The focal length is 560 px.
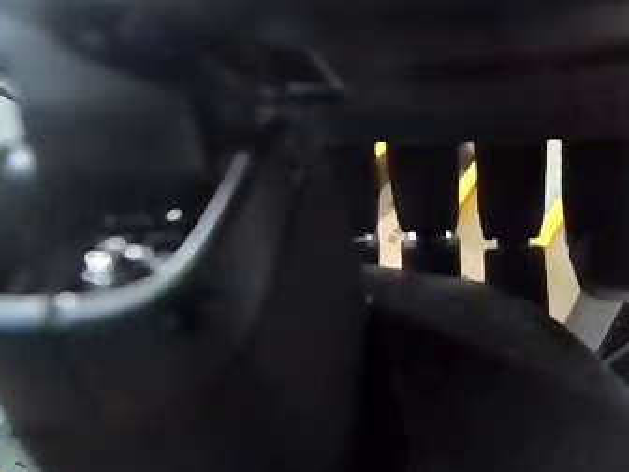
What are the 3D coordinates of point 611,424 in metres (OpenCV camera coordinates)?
(0.032, 0.020, 0.056)

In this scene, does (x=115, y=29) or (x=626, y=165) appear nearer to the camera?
(x=115, y=29)

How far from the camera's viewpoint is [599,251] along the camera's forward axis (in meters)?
0.105

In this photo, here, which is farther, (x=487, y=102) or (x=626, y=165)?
(x=626, y=165)

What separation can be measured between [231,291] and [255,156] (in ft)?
0.044

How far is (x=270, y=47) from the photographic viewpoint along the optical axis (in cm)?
5.3

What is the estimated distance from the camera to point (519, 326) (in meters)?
0.069

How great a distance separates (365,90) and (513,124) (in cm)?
2.3

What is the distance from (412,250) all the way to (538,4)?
74 mm

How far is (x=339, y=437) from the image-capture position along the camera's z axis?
64mm

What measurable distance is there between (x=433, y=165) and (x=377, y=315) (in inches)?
1.89

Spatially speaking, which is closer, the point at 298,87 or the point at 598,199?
the point at 298,87

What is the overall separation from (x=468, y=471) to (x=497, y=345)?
1.7cm

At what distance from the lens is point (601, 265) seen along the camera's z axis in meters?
0.105

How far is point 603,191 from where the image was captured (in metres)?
0.101

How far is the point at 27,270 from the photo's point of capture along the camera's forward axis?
0.058 metres

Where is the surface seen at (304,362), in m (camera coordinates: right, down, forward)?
(-0.001, 0.013, 0.060)

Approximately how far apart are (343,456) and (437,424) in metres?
0.013

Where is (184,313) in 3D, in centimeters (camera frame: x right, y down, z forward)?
(-1.1, 0.7, 5.2)

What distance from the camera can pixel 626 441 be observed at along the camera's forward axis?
0.179ft

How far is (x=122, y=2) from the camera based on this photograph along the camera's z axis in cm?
5.1
